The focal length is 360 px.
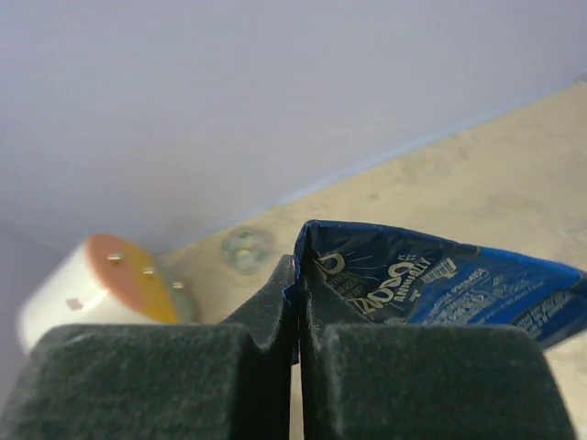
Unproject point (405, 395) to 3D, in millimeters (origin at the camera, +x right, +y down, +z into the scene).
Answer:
(9, 15, 31)

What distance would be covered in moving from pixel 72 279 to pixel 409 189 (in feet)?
1.973

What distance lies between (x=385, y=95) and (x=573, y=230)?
0.355 m

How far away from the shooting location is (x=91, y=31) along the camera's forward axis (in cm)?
49.3

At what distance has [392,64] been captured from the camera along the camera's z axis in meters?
0.575

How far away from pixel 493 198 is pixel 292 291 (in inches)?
22.97

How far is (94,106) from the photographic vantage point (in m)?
0.582

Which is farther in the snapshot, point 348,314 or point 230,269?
point 230,269

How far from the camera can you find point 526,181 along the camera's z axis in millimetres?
575

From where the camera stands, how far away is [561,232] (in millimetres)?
517

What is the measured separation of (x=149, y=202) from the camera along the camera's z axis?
2.547ft

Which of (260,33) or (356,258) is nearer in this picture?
(356,258)

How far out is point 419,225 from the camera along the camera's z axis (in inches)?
24.66

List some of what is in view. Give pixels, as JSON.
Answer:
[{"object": "blue packet", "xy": [440, 289]}]

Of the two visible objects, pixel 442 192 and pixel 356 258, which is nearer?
pixel 356 258

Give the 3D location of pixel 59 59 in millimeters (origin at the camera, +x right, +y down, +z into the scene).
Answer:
(-350, -241, 517)

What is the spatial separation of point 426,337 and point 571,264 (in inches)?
23.15

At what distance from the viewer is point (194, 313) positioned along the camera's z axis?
76.4 centimetres
